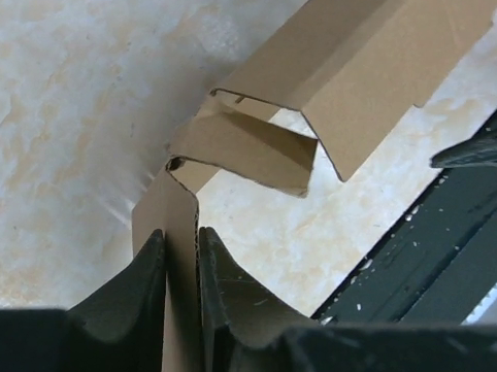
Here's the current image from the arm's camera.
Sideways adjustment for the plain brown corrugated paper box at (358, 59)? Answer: About 0.049 m right.
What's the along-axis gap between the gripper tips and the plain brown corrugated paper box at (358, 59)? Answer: 0.026 m more.
